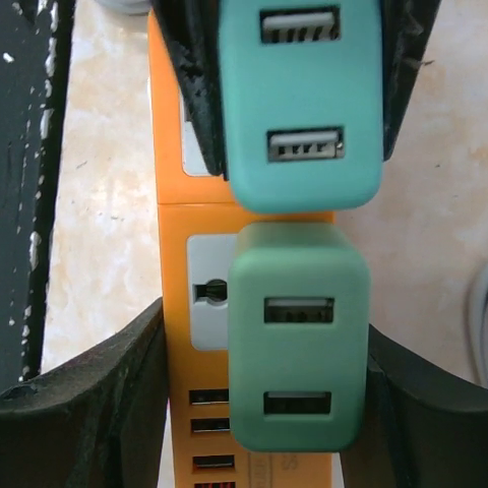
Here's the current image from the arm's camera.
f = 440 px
With pixel rows counted downward from the top edge, which has the smaller row number, the teal USB plug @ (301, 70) or the orange power strip?
the teal USB plug

If the arms must not cross, with one working from the image's left and the other from its right, which object goes to the right arm, the teal USB plug or the orange power strip?
the teal USB plug

Suppose a leash fixed at the camera lets a toy go as far as the teal USB plug at most. Could the toy get to the orange power strip?
no

If someone said the teal USB plug is to the right of the orange power strip in this photo, would they be wrong?
no

